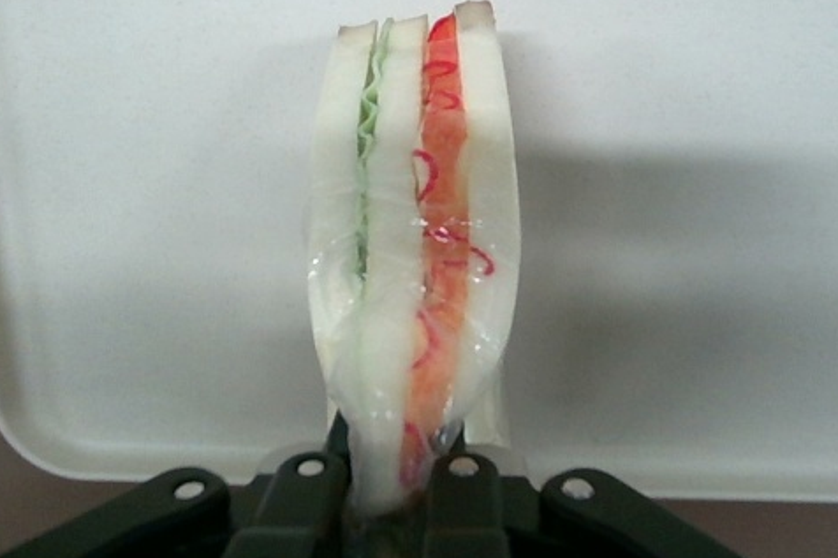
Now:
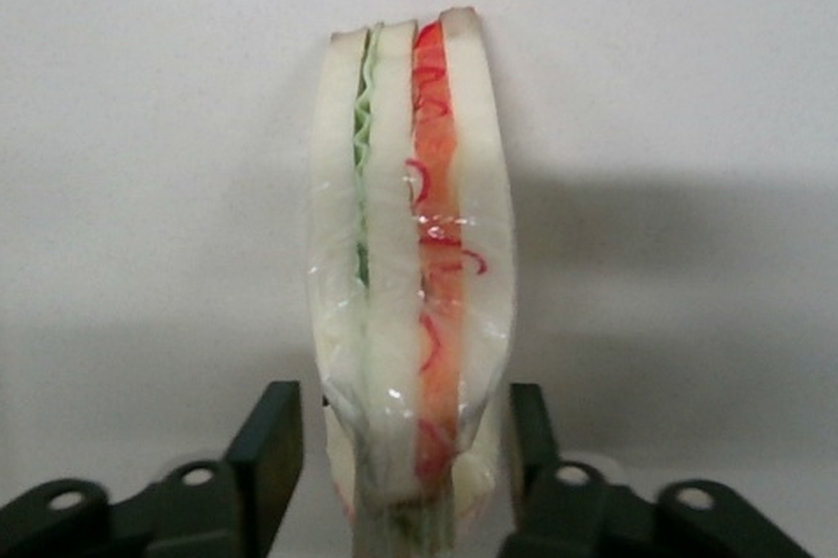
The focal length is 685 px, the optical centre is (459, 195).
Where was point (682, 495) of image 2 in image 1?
on the gripper
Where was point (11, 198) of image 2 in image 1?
[44, 123]
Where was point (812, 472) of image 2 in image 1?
[776, 372]
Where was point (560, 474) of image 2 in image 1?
on the gripper
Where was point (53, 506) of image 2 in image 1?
on the gripper
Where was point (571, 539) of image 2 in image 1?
on the gripper
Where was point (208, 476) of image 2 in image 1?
on the gripper
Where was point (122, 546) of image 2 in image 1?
on the gripper
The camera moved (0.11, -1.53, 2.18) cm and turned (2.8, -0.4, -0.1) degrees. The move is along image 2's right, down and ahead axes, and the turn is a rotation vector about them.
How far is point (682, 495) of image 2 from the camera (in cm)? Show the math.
Same point in image 1: it moves with the camera, so can't triangulate
Depth by eye ≈ 10.8 cm
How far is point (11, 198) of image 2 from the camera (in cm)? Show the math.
Same point in image 1: (44, 123)
Lens distortion: small
Corrected for the turn = (44, 123) rotated by (-2.8, 0.4, 0.1) degrees = (52, 156)
Parallax in y = 156 − 198 = -42 px
Pixels from centre = 156 − 195 = -39 px
Depth = (focal length × move down − pixels from centre × move ahead) ÷ parallax = (685 × (-1.53) − (-39) × 2.18) ÷ (-42) = (-1048.05 − (-85.02)) ÷ (-42) = -963.03 ÷ (-42) = 22.9 cm
